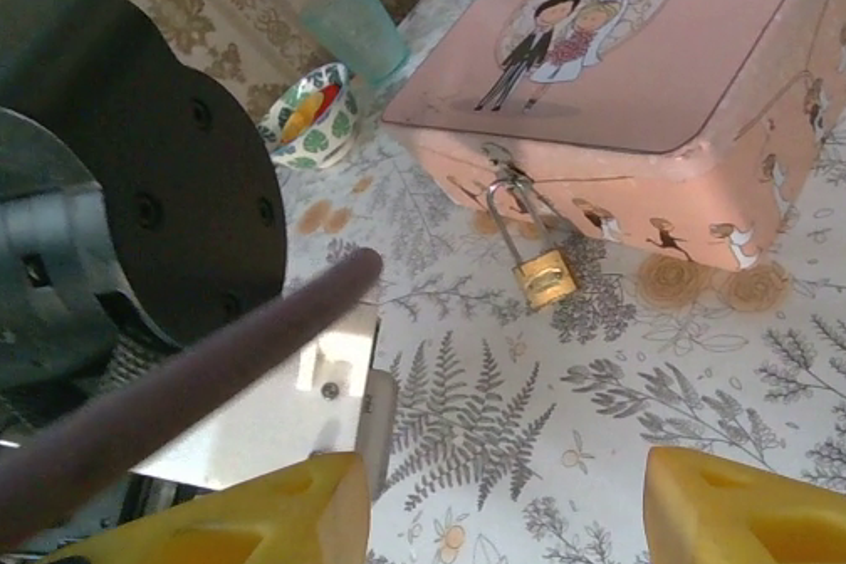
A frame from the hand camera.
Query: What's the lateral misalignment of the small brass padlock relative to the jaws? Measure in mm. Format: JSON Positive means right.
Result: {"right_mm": 27}
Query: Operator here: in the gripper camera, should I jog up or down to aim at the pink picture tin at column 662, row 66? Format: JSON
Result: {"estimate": "up"}
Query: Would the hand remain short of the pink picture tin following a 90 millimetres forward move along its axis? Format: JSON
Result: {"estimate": true}
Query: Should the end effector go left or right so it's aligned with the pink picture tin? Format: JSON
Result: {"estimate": "right"}
